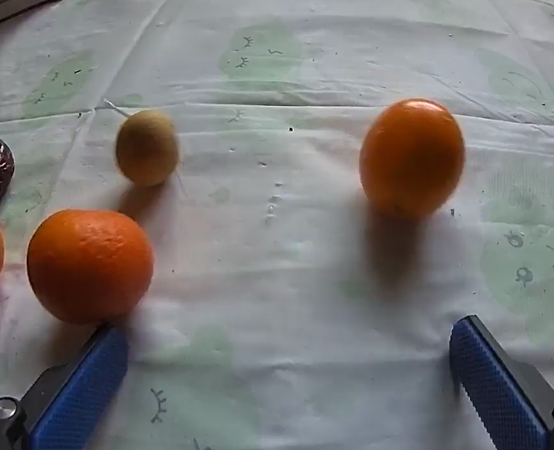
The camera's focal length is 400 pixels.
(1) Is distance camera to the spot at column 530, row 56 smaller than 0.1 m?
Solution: nope
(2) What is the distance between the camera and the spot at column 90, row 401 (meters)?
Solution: 0.085
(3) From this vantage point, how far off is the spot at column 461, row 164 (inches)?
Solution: 4.6
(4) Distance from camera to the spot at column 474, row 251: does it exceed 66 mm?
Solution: yep
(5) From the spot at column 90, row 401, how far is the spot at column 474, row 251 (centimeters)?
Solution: 13.0
